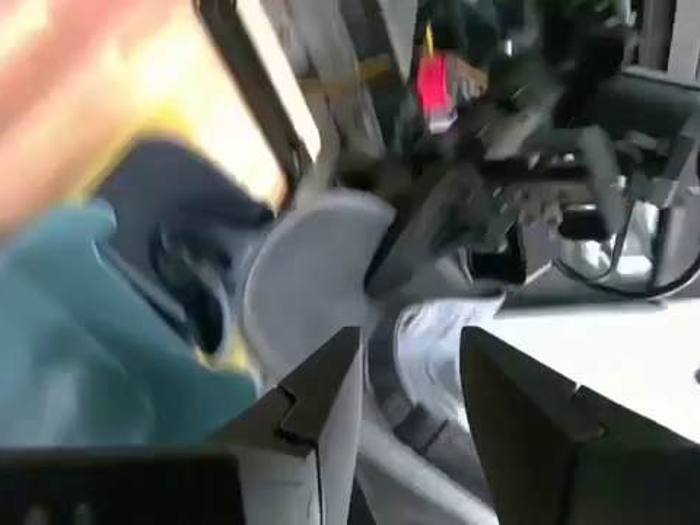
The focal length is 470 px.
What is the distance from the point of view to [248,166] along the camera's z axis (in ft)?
2.307

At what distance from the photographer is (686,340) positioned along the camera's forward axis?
384.4 centimetres

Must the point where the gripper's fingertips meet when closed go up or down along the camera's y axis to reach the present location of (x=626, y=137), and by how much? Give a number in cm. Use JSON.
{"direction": "up", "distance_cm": 9.1}

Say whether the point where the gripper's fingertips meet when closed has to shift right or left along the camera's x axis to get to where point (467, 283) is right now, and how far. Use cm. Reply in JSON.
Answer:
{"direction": "right", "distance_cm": 5.1}

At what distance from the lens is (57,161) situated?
0.424m

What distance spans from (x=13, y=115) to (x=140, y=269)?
6.12 inches

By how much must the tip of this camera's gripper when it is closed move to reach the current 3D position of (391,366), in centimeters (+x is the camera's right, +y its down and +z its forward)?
(0.4, 3.0, 11.2)

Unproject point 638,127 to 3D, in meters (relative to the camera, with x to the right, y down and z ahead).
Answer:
(0.164, -0.077, 0.259)

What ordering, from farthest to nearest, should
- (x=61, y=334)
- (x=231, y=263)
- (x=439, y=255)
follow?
1. (x=231, y=263)
2. (x=61, y=334)
3. (x=439, y=255)

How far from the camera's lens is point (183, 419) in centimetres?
47.3

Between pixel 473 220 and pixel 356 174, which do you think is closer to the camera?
pixel 473 220

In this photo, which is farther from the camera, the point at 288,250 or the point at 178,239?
the point at 178,239

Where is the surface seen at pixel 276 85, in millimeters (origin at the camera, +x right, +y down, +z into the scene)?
(-121, -296, 794)

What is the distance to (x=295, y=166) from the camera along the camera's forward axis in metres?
0.834

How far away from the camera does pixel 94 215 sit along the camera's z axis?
0.316 meters

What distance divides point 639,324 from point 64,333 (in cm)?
475.1

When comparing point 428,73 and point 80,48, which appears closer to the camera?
point 80,48

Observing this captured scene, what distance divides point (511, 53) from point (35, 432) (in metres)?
0.449

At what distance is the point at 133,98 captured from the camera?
51.3 cm

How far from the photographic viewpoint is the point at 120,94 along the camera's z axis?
1.633ft

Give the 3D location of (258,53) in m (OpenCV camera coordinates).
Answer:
(-0.142, -0.330, 0.749)

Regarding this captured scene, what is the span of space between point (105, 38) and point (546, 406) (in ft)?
1.843

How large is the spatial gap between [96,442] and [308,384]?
1.429ft

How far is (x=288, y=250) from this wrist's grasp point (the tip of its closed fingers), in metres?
0.111

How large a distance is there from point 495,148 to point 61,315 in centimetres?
37.7

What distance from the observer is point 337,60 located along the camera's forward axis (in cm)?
301.9

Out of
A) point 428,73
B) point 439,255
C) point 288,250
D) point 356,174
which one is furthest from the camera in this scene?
point 428,73
